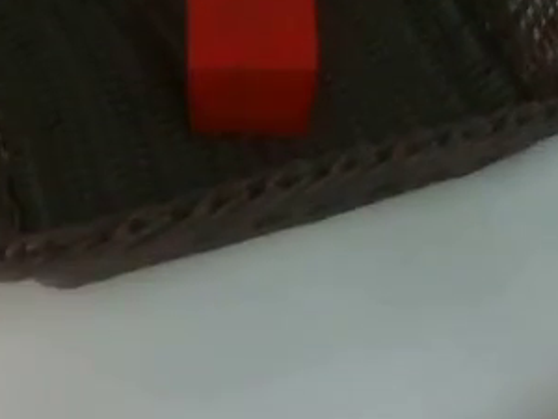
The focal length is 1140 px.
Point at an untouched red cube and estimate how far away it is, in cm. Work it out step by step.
Location: (252, 10)
Endpoints: (188, 47), (317, 47)
Size in pixels = 317 - 188 = 129 px
Real size: about 4.8 cm
Distance from the camera = focal length * real size / size in pixels = 1140 * 4.8 / 129 = 42.4 cm
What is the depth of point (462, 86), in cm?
49.9
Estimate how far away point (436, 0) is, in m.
0.519
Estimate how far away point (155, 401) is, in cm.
43.2
